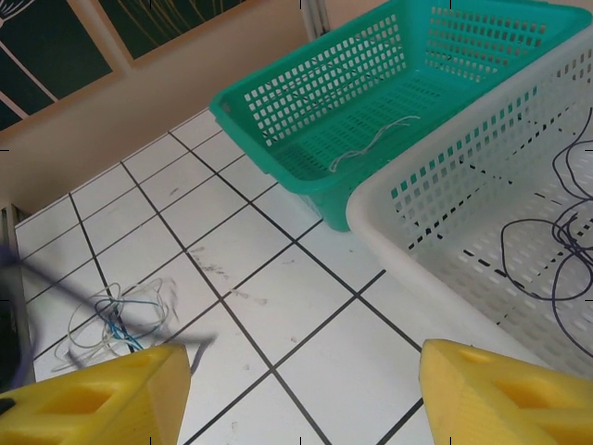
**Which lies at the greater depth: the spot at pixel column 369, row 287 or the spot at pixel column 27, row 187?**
The spot at pixel column 27, row 187.

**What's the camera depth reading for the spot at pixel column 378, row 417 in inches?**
10.5 inches.

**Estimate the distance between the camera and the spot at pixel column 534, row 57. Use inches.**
13.0 inches.

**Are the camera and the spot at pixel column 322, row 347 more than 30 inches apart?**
Nope.

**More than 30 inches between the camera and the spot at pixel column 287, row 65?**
Nope.

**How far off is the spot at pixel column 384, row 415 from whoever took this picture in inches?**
10.5 inches.

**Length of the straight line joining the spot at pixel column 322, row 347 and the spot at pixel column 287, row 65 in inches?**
14.2 inches.

